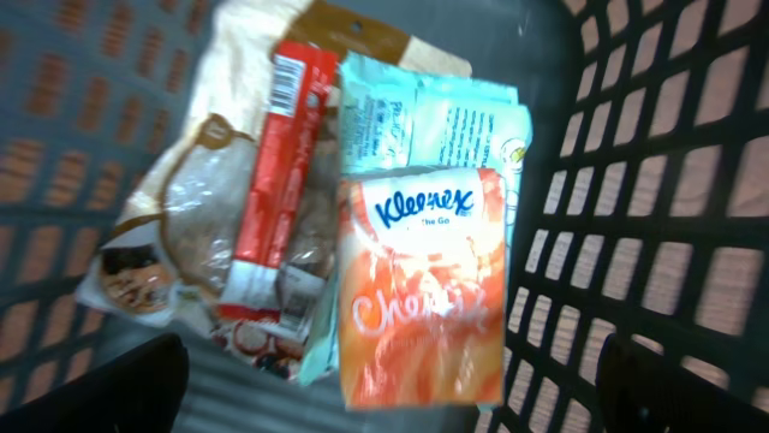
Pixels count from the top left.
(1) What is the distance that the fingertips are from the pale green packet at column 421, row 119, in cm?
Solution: That's about 8.3 centimetres.
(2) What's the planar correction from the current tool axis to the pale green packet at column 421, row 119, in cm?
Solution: Go 1.3 centimetres to the right and 4.2 centimetres up.
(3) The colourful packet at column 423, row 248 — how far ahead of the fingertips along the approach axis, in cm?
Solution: About 3.2 centimetres, forward only.
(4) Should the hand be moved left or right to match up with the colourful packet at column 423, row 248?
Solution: The answer is right.
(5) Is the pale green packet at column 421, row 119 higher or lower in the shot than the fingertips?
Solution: The pale green packet at column 421, row 119 is higher in the shot.
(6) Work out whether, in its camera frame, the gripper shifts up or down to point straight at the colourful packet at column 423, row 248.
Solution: Looks like up.
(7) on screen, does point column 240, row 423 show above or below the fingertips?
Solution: In the image, point column 240, row 423 is below the fingertips.
